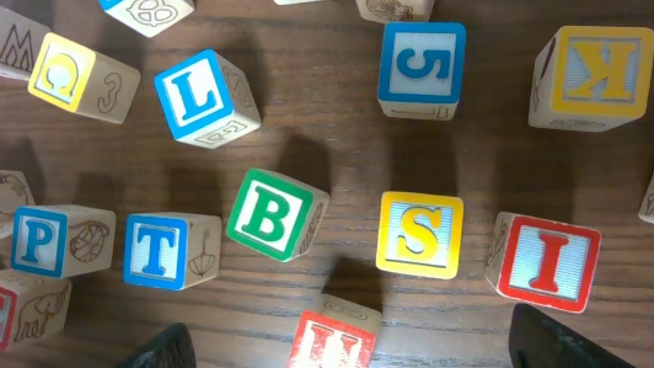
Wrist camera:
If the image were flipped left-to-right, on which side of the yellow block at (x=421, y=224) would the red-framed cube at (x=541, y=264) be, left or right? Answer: left
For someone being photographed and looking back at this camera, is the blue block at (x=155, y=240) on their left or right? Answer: right
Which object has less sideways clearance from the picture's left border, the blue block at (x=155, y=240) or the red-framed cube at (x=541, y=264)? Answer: the blue block
